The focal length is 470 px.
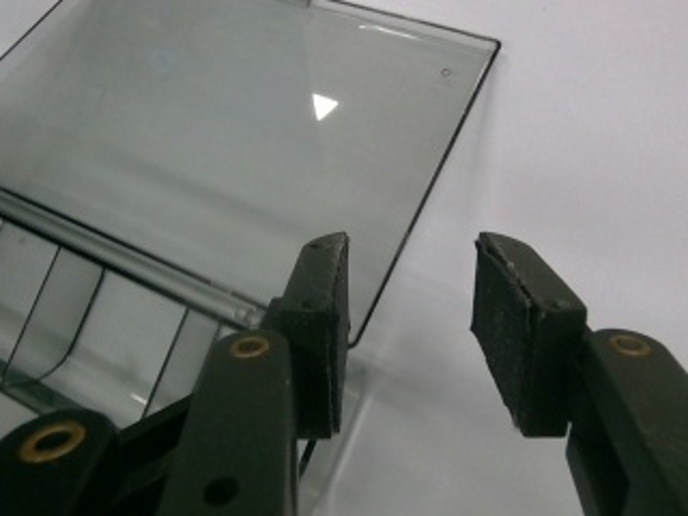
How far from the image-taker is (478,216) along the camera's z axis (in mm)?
164

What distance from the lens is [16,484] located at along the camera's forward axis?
5.3 cm

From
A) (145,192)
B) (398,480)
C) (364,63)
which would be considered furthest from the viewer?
(145,192)

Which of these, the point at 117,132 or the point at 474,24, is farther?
the point at 117,132

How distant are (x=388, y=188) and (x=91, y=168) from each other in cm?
13.4

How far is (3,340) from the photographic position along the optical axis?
0.212 metres

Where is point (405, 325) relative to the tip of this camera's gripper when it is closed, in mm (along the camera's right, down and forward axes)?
(3, 18, 55)

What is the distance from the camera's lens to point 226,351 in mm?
71

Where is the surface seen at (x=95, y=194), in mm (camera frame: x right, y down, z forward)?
(-107, -28, 213)

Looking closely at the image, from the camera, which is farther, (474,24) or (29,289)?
(29,289)

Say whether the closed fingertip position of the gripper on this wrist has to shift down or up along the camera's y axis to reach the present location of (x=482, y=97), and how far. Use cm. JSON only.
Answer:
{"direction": "up", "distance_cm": 6.6}

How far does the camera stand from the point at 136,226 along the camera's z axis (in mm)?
204

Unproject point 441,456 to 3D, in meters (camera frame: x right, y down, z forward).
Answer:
(0.033, 0.068, 0.156)

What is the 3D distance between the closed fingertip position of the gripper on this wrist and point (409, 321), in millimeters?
57

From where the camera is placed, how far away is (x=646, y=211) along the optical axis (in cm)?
14.7

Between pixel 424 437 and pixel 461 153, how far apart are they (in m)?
0.102

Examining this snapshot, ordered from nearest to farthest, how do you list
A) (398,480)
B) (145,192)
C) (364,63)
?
(398,480), (364,63), (145,192)

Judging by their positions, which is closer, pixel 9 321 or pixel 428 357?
pixel 428 357

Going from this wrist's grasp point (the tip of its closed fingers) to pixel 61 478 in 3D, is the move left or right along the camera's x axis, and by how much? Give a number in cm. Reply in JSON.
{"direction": "left", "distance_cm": 4.9}

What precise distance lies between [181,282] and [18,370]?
105mm

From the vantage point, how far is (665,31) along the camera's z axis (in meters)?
0.153

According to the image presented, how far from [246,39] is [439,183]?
0.349ft

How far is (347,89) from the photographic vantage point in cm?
18.5

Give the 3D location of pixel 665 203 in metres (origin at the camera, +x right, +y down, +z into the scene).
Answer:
(0.107, -0.018, 0.146)

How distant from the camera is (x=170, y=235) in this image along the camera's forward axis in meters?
0.198

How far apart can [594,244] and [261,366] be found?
12.9 cm

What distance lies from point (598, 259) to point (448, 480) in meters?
0.090
